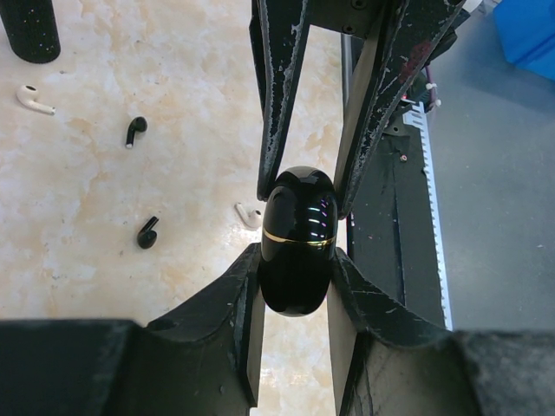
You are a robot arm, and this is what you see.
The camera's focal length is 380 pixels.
The estimate for the length of the black charging case at [296, 238] is 4.9 cm.
The black charging case at [296, 238] appears at a camera distance of 11.2 cm.
The black charging case at [296, 238] is approximately 2.2 cm in width.
